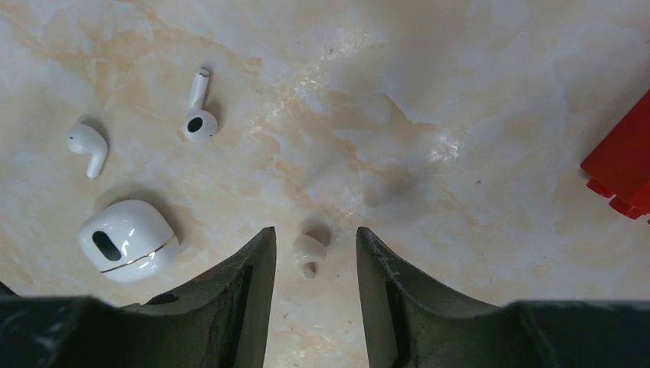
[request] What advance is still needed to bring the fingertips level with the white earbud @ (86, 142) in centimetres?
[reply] 4cm
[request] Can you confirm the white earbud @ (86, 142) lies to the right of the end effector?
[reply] no
